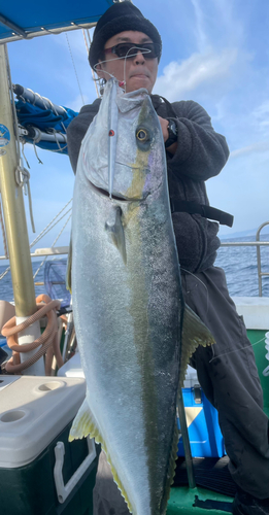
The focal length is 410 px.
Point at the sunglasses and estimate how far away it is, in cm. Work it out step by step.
Position in the image: (134, 49)
Edges: (104, 49), (160, 50)
Apparent size = √((160 − 104)² + (50 − 49)²) = 56 px
Real size ≈ 14.3 cm
Depth = focal length × real size ÷ apparent size = 410 × 14.3 ÷ 56 = 104.7 cm
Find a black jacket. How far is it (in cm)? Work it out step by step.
Position in the image: (180, 173)
Edges: (98, 99), (217, 247)
Apparent size = √((217 − 98)² + (247 − 99)²) = 190 px
Real size ≈ 50.1 cm
Depth = focal length × real size ÷ apparent size = 410 × 50.1 ÷ 190 = 108.1 cm
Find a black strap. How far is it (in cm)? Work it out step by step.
Position in the image: (202, 211)
Edges: (170, 202), (233, 219)
Apparent size = √((233 − 170)² + (219 − 202)²) = 65 px
Real size ≈ 17.6 cm
Depth = focal length × real size ÷ apparent size = 410 × 17.6 ÷ 65 = 111.0 cm
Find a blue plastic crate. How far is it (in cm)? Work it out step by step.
Position in the image: (201, 425)
Edges: (193, 387), (209, 456)
Apparent size = √((209 − 193)² + (456 − 387)²) = 71 px
Real size ≈ 26.2 cm
Depth = focal length × real size ÷ apparent size = 410 × 26.2 ÷ 71 = 151.3 cm
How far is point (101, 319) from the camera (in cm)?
76.4
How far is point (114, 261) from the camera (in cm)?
76.3
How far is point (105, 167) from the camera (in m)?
0.778
